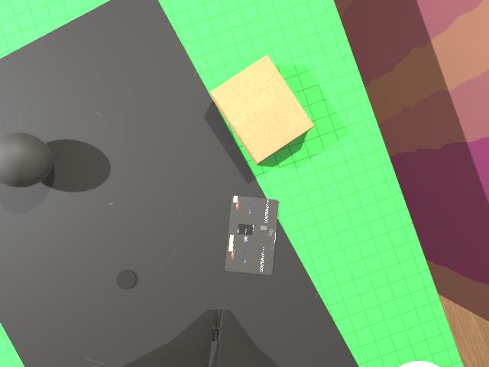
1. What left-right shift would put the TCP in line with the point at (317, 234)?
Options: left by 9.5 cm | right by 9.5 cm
right by 9.5 cm
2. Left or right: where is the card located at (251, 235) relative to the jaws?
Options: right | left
right
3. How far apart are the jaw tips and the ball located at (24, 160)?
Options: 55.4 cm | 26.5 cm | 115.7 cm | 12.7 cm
26.5 cm
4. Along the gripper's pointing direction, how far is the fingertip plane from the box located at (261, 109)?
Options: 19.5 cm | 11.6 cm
19.5 cm
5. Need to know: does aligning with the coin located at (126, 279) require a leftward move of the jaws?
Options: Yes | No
Yes
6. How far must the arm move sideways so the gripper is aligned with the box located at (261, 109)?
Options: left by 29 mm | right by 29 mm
right by 29 mm
